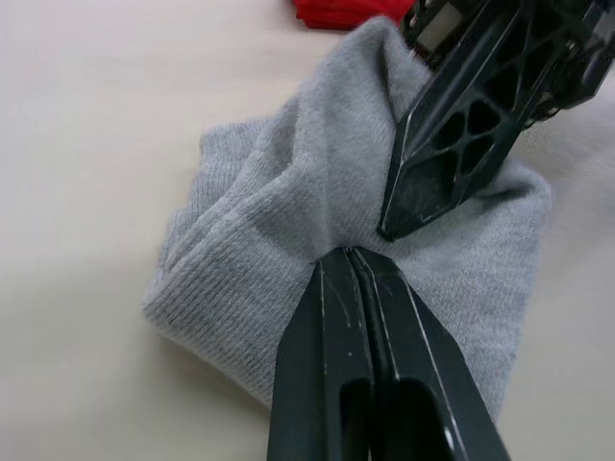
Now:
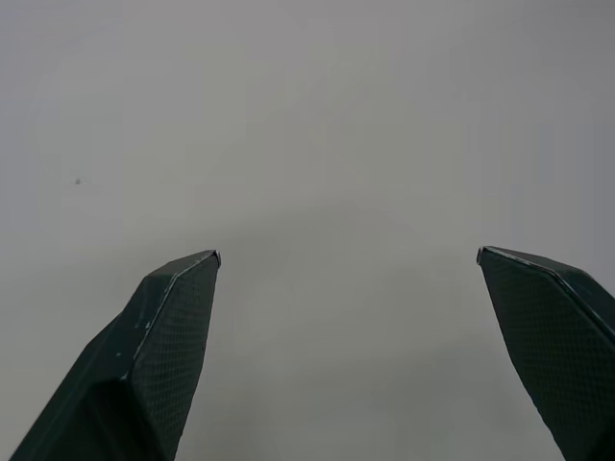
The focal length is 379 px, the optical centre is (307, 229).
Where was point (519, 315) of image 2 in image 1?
on the gripper
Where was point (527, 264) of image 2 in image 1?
on the gripper
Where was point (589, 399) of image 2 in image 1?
on the gripper
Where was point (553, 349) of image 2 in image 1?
on the gripper
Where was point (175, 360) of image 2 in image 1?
on the gripper
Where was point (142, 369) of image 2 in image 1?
on the gripper
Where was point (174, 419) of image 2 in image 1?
on the gripper
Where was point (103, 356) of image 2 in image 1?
on the gripper
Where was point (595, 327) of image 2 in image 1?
on the gripper
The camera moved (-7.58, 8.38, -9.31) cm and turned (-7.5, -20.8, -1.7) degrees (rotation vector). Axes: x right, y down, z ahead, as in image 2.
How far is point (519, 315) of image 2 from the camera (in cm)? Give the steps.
Match in image 1: it moves with the camera, so can't triangulate
Depth by eye ≈ 8.1 cm
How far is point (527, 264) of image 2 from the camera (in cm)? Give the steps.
Match in image 1: it moves with the camera, so can't triangulate
Depth by eye ≈ 7.8 cm
